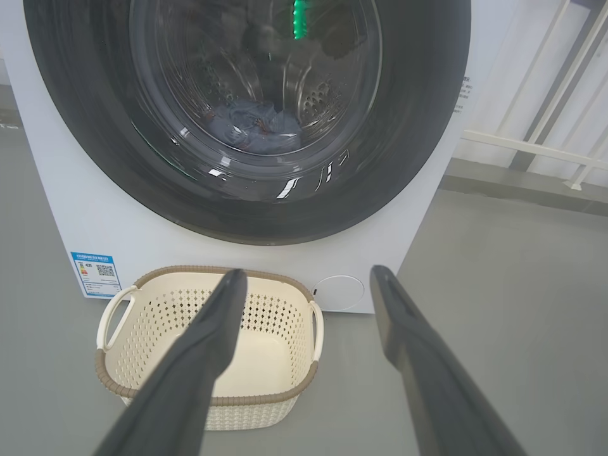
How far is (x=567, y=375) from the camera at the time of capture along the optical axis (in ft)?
2.03

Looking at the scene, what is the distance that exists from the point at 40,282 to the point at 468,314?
918 millimetres

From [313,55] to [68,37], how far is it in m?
0.26

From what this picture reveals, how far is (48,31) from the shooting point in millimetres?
289

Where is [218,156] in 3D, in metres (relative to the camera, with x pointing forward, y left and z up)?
(0.446, 0.123, 0.103)

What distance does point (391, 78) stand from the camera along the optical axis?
35.8cm

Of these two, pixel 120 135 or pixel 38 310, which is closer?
pixel 120 135

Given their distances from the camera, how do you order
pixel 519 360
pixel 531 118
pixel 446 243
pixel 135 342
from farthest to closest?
1. pixel 531 118
2. pixel 446 243
3. pixel 519 360
4. pixel 135 342

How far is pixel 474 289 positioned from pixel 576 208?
40.28 inches

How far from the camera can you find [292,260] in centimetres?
54.2

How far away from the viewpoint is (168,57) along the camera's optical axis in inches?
15.00

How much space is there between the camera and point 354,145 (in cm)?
41.7

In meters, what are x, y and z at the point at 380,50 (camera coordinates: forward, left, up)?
(0.357, -0.091, 0.212)

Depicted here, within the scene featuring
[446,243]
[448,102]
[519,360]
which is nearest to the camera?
[448,102]

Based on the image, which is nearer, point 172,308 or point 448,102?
point 448,102

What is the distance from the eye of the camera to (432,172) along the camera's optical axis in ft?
1.50

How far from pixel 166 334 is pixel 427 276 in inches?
24.89

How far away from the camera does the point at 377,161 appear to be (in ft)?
1.32

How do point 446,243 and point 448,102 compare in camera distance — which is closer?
point 448,102

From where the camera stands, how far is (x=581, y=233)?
118.2 cm

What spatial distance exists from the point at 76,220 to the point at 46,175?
0.248 feet

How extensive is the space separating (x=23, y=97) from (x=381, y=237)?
0.53 m

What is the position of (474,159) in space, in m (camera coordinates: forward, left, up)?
(1.470, -0.844, 0.335)
